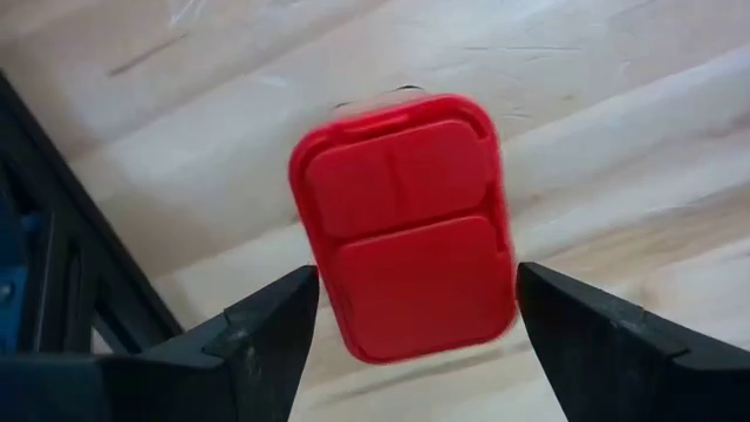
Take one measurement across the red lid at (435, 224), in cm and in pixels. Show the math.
True span ≈ 4.9 cm
Edge pixels: (315, 254), (504, 207)
Span in pixels = √((504 − 315)² + (254 − 207)²) = 195 px
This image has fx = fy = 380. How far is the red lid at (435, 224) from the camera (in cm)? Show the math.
Depth = focal length × true span ÷ span in pixels = 380 × 4.9 ÷ 195 = 9.5 cm
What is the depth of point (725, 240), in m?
0.19
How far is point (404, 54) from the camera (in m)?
0.15
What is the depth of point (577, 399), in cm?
7.9
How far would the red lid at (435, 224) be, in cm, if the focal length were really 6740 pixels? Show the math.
Depth = focal length × true span ÷ span in pixels = 6740 × 4.9 ÷ 195 = 169.4 cm
